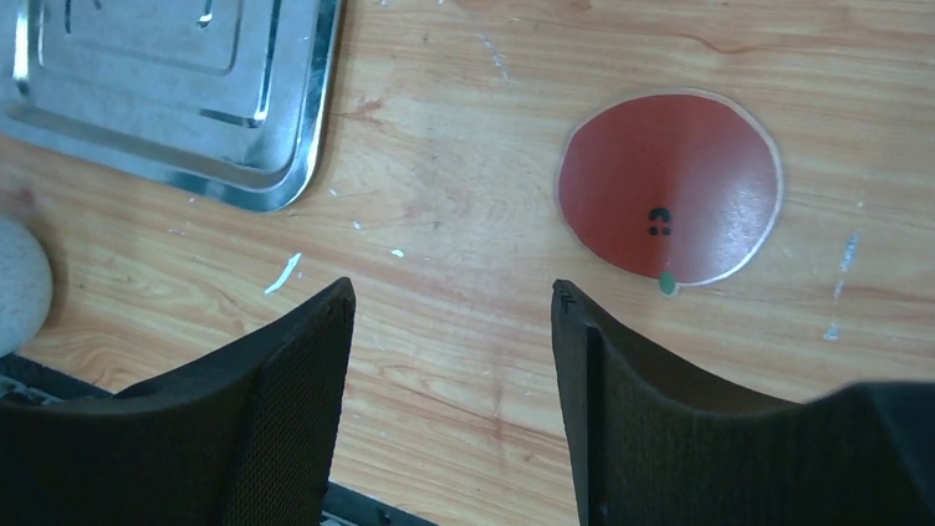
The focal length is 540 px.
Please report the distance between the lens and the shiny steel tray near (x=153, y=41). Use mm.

About 301 millimetres.

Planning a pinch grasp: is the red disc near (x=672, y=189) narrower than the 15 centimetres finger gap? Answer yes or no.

Yes.

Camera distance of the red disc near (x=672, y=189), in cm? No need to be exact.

About 22 centimetres.

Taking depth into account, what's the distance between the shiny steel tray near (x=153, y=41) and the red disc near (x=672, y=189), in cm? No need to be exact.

About 29 centimetres.

